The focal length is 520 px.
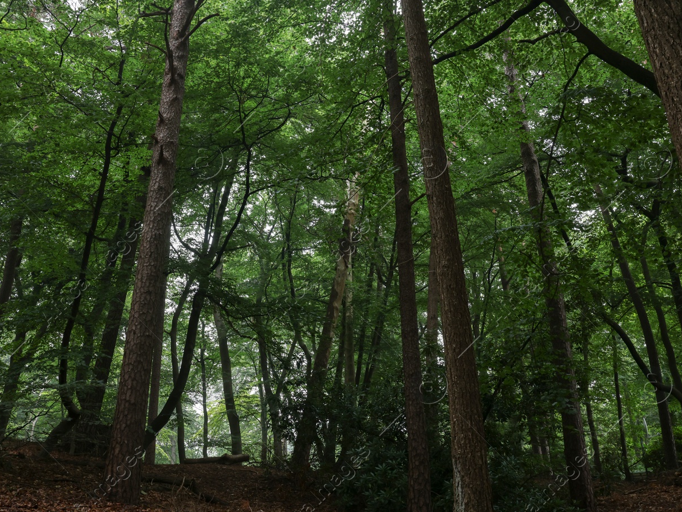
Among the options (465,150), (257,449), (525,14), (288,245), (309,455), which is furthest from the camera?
(257,449)

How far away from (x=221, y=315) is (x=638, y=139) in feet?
27.1

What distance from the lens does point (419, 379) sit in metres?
8.54

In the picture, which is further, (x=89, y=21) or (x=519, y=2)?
(x=89, y=21)

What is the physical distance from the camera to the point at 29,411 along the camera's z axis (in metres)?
7.20

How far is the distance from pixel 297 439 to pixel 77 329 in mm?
5158

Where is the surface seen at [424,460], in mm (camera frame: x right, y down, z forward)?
(1342, 3320, 8375)

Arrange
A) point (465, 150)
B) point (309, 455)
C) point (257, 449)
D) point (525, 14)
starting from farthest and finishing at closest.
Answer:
point (257, 449)
point (309, 455)
point (465, 150)
point (525, 14)

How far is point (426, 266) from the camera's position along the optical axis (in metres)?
18.1

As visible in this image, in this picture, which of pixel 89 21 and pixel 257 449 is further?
pixel 257 449

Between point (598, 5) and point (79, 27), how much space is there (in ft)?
32.8

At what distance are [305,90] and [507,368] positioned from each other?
271 inches

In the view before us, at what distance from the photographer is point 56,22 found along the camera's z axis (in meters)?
10.6

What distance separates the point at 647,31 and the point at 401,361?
10.8 meters

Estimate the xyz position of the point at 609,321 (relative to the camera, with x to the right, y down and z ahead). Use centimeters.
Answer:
(615, 151, 1216)

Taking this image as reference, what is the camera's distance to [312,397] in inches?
442

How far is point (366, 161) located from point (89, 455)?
26.8 ft

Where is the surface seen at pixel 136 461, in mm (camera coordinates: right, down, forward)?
(-2758, 2773, 6780)

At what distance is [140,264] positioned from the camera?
24.9 feet

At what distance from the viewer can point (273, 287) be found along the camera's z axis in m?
18.0

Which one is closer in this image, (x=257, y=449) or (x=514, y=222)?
(x=514, y=222)

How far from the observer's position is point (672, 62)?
14.6 feet

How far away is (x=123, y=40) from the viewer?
10.8 meters
